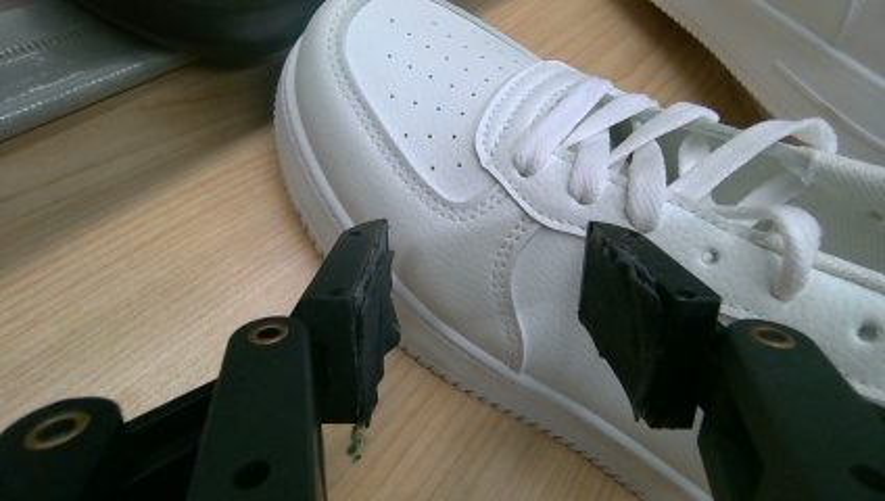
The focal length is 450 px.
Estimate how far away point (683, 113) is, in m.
0.12
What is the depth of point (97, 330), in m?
0.13
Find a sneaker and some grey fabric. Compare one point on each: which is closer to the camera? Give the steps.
Sneaker: at (449, 136), depth ≈ 12.7 cm
Grey fabric: at (72, 59), depth ≈ 15.6 cm
Compare the depths: 12.7 < 15.6
Closer to the camera: sneaker
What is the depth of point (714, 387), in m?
0.07
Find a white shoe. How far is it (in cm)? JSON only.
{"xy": [800, 46], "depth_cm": 23.5}
